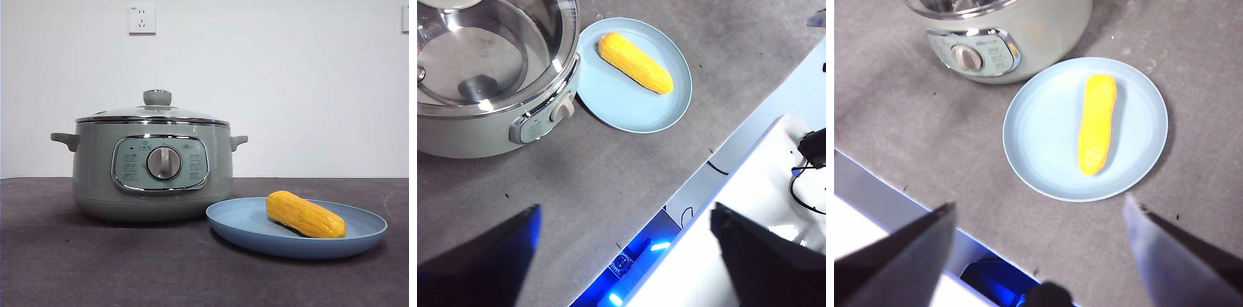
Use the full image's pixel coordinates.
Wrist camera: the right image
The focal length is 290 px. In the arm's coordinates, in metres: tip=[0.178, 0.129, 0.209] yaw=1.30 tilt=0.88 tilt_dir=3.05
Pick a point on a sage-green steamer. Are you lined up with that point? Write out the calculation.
Sage-green steamer: pixel (1045, 32)
Going straight down, the gripper lands at: (1081, 263)
Offset right in the image ≈ -0.023 m
Offset up in the image ≈ 0.255 m
Image right, in the arm's axes = (cos(yaw), sin(yaw)) = (cos(1.30), sin(1.30)) = (0.267, 0.964)
Image up, in the arm's axes = (-sin(yaw), cos(yaw)) = (-0.964, 0.267)
Move = offset right × image right + offset up × image up = -0.023 × (0.267, 0.964) + 0.255 × (-0.964, 0.267) = (-0.252, 0.046) m
Target = tip + move = (0.178, 0.129) + (-0.252, 0.046) = (-0.074, 0.175) m
Distance to move = √((-0.252)² + 0.046²) = 0.256 m
Lined up (within 0.02 m)? 0.256 ≥ 0.02, so no
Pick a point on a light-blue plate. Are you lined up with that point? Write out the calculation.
Light-blue plate: pixel (1038, 141)
Going straight down, the gripper lands at: (1081, 263)
Offset right in the image ≈ -0.047 m
Offset up in the image ≈ 0.149 m
Image right, in the arm's axes = (cos(yaw), sin(yaw)) = (cos(1.30), sin(1.30)) = (0.267, 0.964)
Image up, in the arm's axes = (-sin(yaw), cos(yaw)) = (-0.964, 0.267)
Move = offset right × image right + offset up × image up = -0.047 × (0.267, 0.964) + 0.149 × (-0.964, 0.267) = (-0.156, -0.006) m
Target = tip + move = (0.178, 0.129) + (-0.156, -0.006) = (0.022, 0.123) m
Distance to move = √((-0.156)² + (-0.006)²) = 0.156 m
Lined up (within 0.02 m)? 0.156 ≥ 0.02, so no
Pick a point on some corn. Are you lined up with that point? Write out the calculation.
Corn: pixel (1096, 123)
Going straight down, the gripper lands at: (1081, 263)
Offset right in the image ≈ 0.030 m
Offset up in the image ≈ 0.146 m
Image right, in the arm's axes = (cos(yaw), sin(yaw)) = (cos(1.30), sin(1.30)) = (0.267, 0.964)
Image up, in the arm's axes = (-sin(yaw), cos(yaw)) = (-0.964, 0.267)
Move = offset right × image right + offset up × image up = 0.030 × (0.267, 0.964) + 0.146 × (-0.964, 0.267) = (-0.133, 0.068) m
Target = tip + move = (0.178, 0.129) + (-0.133, 0.068) = (0.045, 0.197) m
Distance to move = √((-0.133)² + 0.068²) = 0.149 m
Lined up (within 0.02 m)? 0.149 ≥ 0.02, so no
